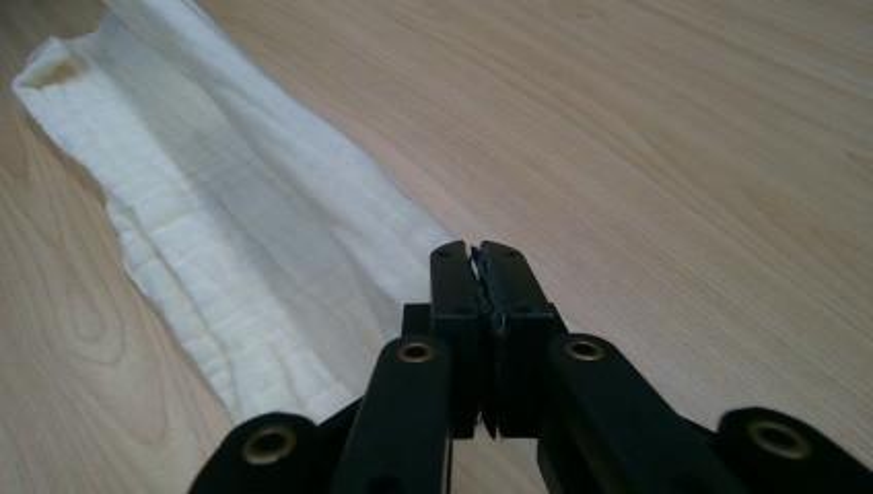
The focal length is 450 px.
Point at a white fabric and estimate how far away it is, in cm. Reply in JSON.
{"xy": [281, 241], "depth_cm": 18.4}
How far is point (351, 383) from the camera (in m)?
0.147
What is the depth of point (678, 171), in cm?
20.7
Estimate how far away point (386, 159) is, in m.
0.212
